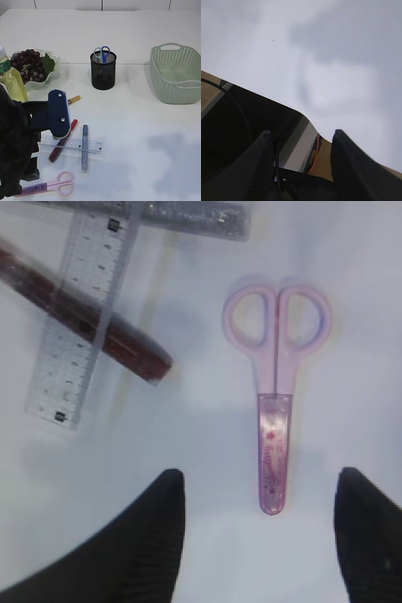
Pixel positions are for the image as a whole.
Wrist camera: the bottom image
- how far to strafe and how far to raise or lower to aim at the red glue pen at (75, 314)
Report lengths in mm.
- 93 millimetres to the left, 32 millimetres up.
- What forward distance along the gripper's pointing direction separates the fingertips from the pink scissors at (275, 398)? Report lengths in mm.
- 94 millimetres.
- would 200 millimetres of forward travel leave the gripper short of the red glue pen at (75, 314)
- No.
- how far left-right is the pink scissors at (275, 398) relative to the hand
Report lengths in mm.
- 9 millimetres to the right.
